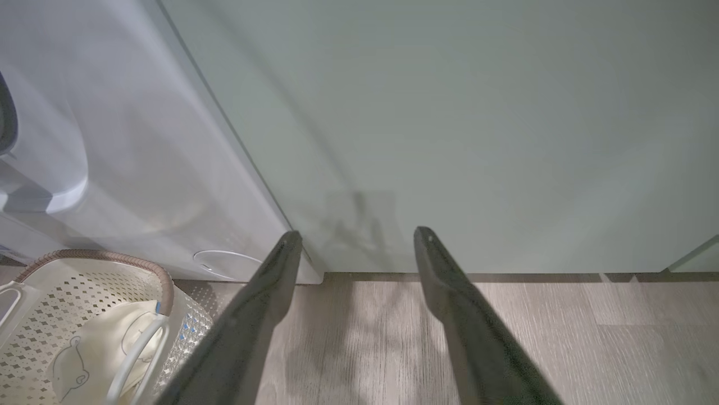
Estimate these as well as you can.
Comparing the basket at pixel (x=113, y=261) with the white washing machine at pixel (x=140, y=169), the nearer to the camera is the white washing machine.
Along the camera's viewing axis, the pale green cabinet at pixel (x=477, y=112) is 15.4 cm out.
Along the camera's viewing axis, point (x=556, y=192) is 20.5 cm out.
